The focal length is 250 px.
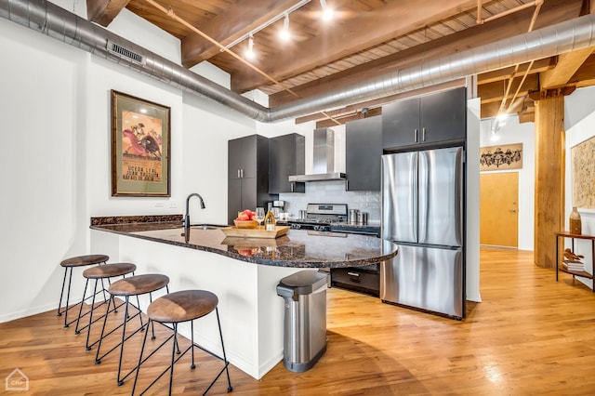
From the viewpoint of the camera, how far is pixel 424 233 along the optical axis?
9.63 ft

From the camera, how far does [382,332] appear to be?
2.46 meters

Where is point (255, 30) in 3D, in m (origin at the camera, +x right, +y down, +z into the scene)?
(-0.47, -1.88, 2.85)

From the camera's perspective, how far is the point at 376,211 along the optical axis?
4.16 m

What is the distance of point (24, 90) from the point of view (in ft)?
8.64

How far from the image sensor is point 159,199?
369cm

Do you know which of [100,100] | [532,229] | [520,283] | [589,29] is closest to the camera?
[589,29]

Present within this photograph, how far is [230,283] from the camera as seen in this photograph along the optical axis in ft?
6.34

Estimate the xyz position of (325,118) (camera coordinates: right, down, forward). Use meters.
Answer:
(0.60, -1.68, 5.38)

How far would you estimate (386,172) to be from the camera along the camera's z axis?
3.21m

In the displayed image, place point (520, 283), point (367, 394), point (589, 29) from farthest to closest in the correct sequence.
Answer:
point (520, 283), point (589, 29), point (367, 394)

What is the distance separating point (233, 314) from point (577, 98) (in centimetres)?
647

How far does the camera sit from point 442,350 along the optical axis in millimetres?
2150

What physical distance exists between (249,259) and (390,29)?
2.94 metres

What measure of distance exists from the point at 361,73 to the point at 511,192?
17.3ft

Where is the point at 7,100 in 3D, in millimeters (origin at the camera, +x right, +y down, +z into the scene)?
(-2887, -969, 2537)

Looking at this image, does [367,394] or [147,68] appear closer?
[367,394]

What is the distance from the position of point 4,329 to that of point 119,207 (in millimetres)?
1490

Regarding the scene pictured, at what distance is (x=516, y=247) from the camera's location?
20.9 feet

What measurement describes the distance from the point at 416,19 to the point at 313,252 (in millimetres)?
2697

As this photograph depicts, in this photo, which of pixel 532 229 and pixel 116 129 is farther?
pixel 532 229

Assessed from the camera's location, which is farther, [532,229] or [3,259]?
[532,229]

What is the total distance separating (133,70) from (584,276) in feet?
21.9
